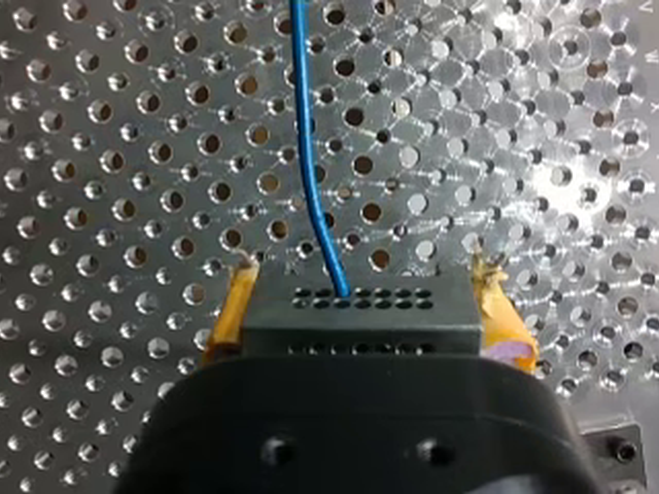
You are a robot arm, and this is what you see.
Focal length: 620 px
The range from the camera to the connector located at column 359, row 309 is 11.2 cm.
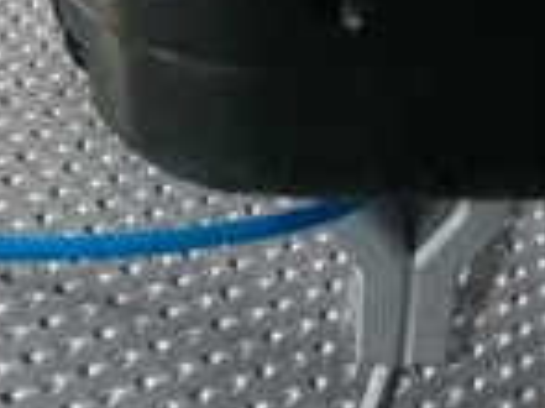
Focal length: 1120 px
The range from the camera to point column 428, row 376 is 42.7 cm.
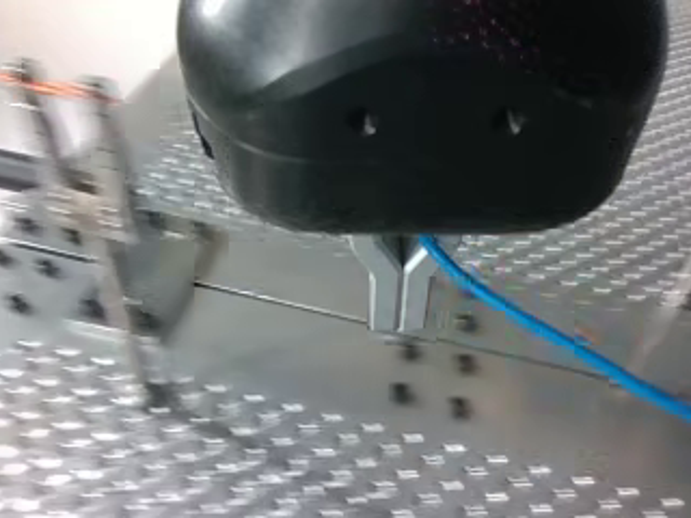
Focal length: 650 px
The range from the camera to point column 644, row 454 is 32.1 cm.
